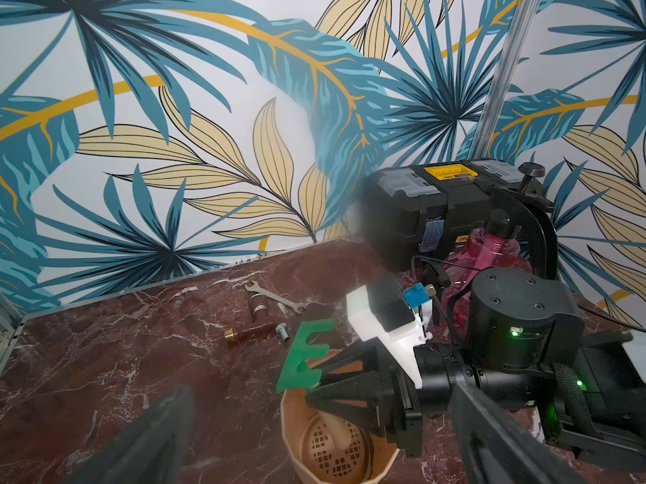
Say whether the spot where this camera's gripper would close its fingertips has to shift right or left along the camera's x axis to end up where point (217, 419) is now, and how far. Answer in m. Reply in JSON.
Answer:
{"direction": "left", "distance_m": 0.156}

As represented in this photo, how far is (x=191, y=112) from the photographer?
0.500 m

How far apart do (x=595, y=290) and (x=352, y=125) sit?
692mm

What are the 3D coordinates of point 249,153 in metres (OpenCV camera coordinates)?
(-0.159, -0.178, 0.582)

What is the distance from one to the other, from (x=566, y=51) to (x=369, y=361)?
803 mm

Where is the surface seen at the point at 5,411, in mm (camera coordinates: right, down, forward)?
(-473, 236, 400)

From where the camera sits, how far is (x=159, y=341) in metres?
0.496

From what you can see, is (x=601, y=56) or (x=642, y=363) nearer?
(x=642, y=363)

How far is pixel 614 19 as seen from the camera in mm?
542

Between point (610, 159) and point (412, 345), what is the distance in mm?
695

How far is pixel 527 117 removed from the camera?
2.352ft

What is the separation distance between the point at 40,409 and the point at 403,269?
27.17 inches

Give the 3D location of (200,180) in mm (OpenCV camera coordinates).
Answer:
(-256, -121, 566)

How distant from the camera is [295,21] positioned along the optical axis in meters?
0.501

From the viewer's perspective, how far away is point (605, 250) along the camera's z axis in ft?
2.052

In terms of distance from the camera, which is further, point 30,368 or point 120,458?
point 30,368

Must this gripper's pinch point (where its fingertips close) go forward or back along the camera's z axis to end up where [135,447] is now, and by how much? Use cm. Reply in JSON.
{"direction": "back", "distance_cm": 2.8}

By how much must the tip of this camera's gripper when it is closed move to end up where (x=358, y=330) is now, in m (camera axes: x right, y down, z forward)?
(0.029, 0.017, 0.123)

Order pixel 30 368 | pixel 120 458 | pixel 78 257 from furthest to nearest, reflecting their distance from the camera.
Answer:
1. pixel 78 257
2. pixel 30 368
3. pixel 120 458

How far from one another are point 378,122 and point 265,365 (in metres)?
0.577

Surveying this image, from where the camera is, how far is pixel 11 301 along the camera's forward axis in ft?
1.741

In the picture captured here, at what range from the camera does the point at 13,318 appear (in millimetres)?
534

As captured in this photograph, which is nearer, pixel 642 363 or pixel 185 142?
pixel 642 363

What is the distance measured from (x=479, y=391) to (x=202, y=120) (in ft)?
1.879

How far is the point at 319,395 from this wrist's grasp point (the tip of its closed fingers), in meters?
0.187

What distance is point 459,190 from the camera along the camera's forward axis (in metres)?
0.609

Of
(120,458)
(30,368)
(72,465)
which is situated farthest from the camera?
(30,368)
